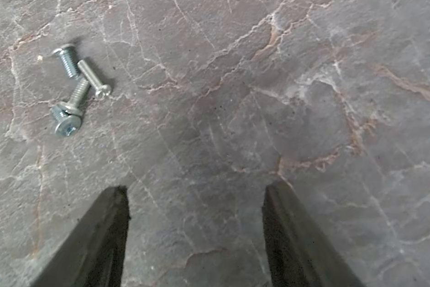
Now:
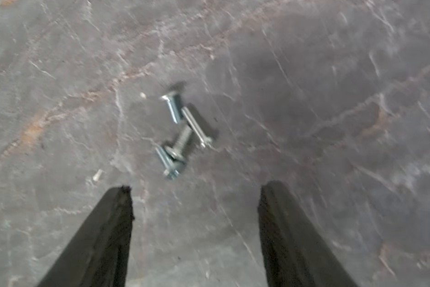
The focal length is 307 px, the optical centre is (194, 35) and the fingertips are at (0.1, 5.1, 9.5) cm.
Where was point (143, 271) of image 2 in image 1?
[40, 242]
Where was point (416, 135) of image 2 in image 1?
[306, 47]
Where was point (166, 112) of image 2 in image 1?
[62, 68]
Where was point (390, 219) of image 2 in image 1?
[286, 132]
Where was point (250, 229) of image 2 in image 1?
[151, 173]
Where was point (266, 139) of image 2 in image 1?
[165, 78]
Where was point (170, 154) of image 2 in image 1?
[64, 109]
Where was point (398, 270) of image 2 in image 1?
[295, 182]
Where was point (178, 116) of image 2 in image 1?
[73, 70]
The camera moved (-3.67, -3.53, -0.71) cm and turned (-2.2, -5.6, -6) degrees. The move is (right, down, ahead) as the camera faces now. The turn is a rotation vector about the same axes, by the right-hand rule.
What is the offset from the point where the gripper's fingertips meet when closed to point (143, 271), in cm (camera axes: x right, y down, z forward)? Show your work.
In image 1: (40, 242)
Lens distortion: small
With the camera's turn undone = (40, 242) rotated by (2.2, 5.6, 6) degrees = (60, 202)
Parallax in x = 60 − 143 = -83 px
Pixels from centre = 60 − 194 = -134 px
Depth = (focal length × move right − pixels from centre × move ahead) ÷ parallax = (307 × (-3.67) − (-134) × (-0.71)) ÷ (-83) = (-1126.69 − 95.14) ÷ (-83) = -1221.83 ÷ (-83) = 14.7 cm
Right of the camera ≈ -2.5 cm
Down from the camera ≈ 10.5 cm
Offset = (right, down, depth) − fingertips = (-2.5, 10.5, 14.7) − (0.1, 5.1, 9.5) = (-2.6, 5.4, 5.2) cm
Between the fingers? no
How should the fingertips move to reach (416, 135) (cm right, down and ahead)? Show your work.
In image 1: (306, 47)
Lens distortion: small
With the camera's turn undone = (306, 47) rotated by (2.2, 5.6, 6) degrees = (340, 49)
Parallax in y = 49 − 135 = -86 px
Pixels from centre = 49 − 35 = 14 px
Depth = (focal length × move down − pixels from centre × move ahead) ÷ parallax = (307 × (-3.53) − 14 × (-0.71)) ÷ (-86) = (-1083.71 − (-9.94)) ÷ (-86) = -1073.77 ÷ (-86) = 12.5 cm
Right of the camera ≈ 9.1 cm
Down from the camera ≈ 3.8 cm
Offset = (right, down, depth) − fingertips = (9.1, 3.8, 12.5) − (0.1, 5.1, 9.5) = (9.0, -1.3, 3.0) cm
Between the fingers? no
